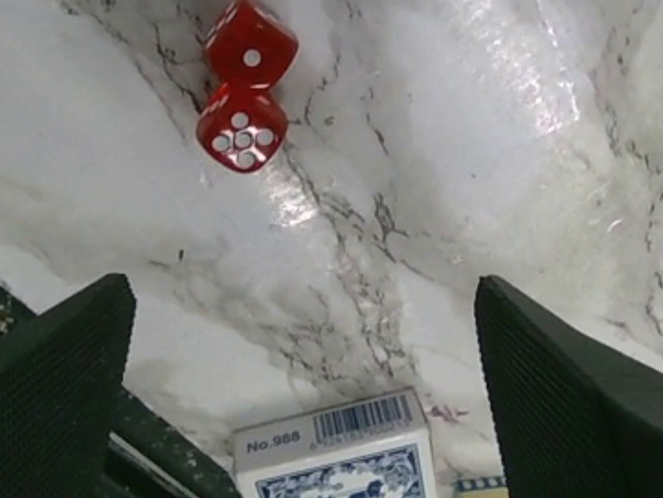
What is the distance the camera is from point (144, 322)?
0.734ft

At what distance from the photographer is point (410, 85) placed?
0.19 m

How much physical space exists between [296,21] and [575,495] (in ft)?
0.43

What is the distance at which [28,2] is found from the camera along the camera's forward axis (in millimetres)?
167

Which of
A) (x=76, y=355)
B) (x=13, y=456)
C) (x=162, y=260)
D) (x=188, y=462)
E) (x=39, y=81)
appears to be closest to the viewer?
(x=13, y=456)

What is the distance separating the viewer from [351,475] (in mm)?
247

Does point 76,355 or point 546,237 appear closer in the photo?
point 76,355

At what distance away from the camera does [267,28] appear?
16.3 cm

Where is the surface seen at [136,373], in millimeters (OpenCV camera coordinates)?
(-63, 40, 234)

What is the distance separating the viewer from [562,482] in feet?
0.32

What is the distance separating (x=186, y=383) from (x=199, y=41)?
115 mm

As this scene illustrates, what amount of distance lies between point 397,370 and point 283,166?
88mm

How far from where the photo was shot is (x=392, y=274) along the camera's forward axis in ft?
0.74

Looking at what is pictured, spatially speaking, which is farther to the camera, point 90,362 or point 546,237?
point 546,237

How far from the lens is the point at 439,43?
0.613 feet

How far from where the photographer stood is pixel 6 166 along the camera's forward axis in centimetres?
18.9

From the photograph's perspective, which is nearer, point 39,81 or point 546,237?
point 39,81

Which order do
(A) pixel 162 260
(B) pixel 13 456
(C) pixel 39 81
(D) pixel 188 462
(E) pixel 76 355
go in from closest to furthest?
(B) pixel 13 456, (E) pixel 76 355, (C) pixel 39 81, (A) pixel 162 260, (D) pixel 188 462

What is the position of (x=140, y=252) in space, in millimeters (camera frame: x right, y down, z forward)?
(-55, 1, 210)

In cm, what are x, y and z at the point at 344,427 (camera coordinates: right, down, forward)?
(0.4, 5.9, 24.5)

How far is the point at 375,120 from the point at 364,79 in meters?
0.01

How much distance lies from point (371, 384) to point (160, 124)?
11.7 centimetres

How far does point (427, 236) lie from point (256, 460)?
93 mm
